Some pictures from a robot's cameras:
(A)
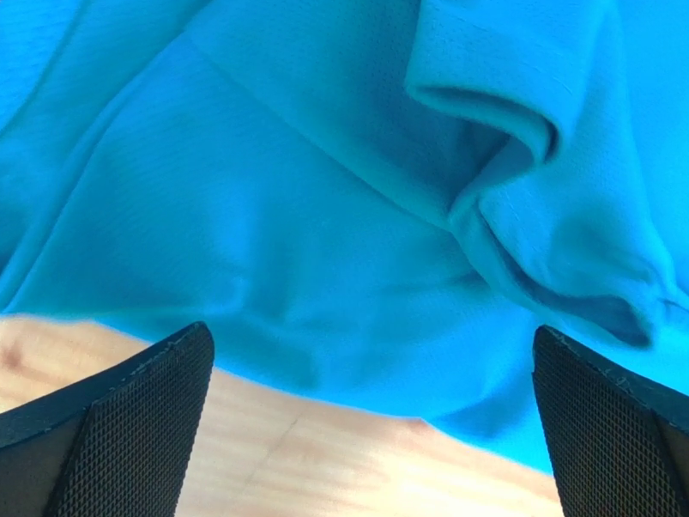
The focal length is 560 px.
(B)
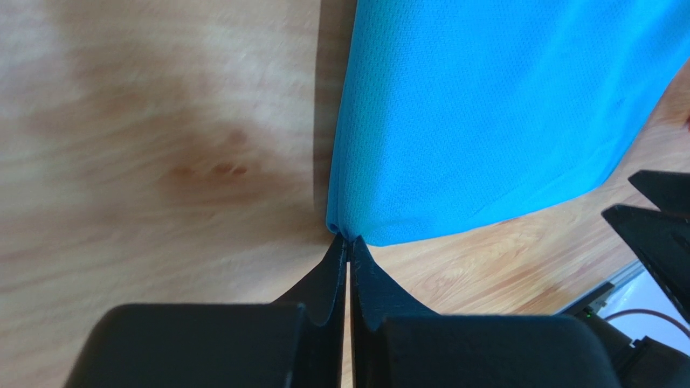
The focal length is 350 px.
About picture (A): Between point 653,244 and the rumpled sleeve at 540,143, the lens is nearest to the rumpled sleeve at 540,143.
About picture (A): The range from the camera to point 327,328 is 18.0 cm.
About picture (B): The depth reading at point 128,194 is 9.6 cm.
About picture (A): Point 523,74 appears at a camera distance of 12.9 cm.
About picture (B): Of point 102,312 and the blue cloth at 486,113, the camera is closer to point 102,312.
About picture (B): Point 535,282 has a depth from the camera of 33.3 cm.
